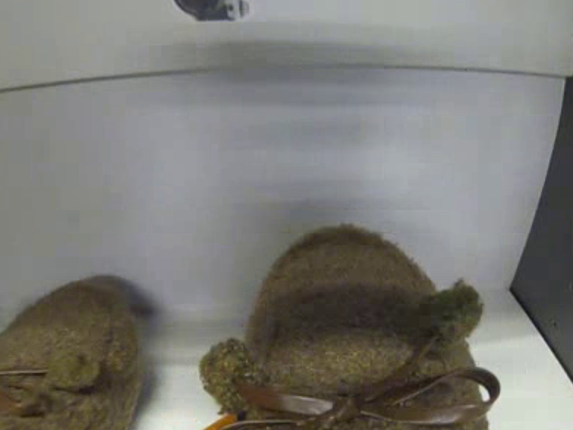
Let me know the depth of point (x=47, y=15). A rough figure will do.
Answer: 18 centimeters
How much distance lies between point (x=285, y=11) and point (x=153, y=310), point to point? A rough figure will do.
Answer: 21 centimeters
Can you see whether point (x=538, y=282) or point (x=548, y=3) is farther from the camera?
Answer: Point (x=538, y=282)
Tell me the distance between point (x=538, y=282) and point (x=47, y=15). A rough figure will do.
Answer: 31 centimeters
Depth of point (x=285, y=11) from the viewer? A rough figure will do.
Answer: 19 centimeters
